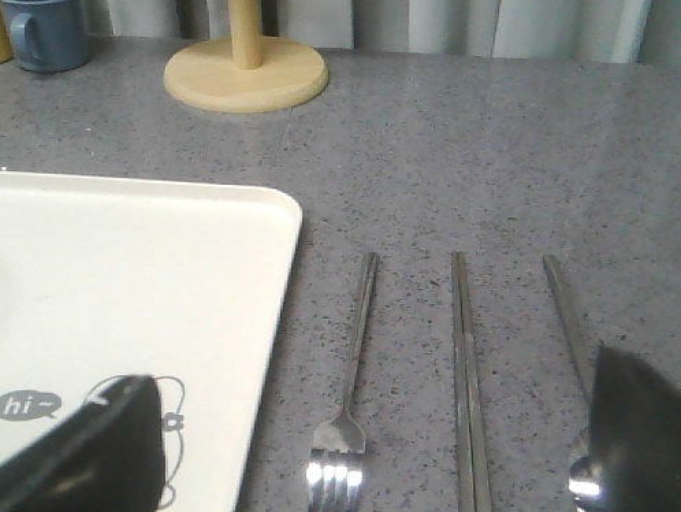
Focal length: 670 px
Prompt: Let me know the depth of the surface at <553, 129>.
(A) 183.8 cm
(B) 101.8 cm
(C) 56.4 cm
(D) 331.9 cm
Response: (C) 56.4 cm

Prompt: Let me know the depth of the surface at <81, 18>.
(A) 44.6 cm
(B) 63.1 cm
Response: (B) 63.1 cm

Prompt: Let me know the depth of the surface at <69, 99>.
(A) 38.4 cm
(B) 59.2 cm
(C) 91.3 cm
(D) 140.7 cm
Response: (B) 59.2 cm

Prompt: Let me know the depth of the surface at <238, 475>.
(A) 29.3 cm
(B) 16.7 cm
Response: (A) 29.3 cm

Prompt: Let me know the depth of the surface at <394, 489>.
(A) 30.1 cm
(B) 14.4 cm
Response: (A) 30.1 cm

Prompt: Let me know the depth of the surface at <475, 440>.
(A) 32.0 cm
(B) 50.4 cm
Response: (A) 32.0 cm

